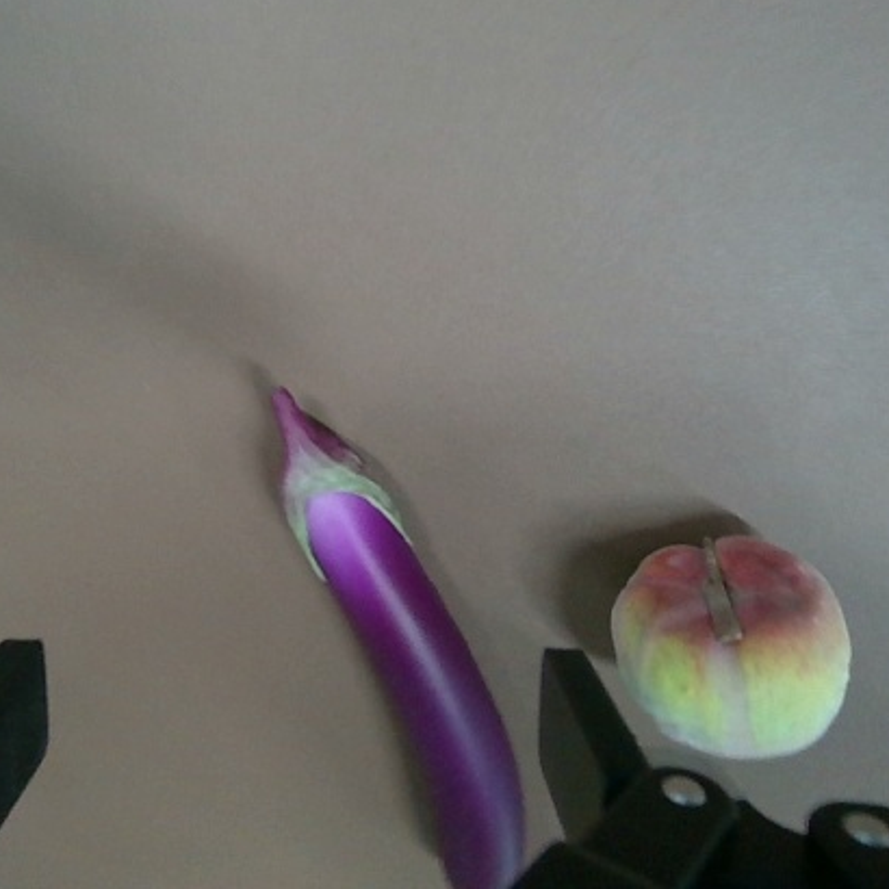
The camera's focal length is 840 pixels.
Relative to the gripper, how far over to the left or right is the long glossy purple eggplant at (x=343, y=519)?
In the left-right direction, the long glossy purple eggplant is displaced from the claw by 9 mm to the right.
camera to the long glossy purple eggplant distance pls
The long glossy purple eggplant sits 298 mm from the camera.
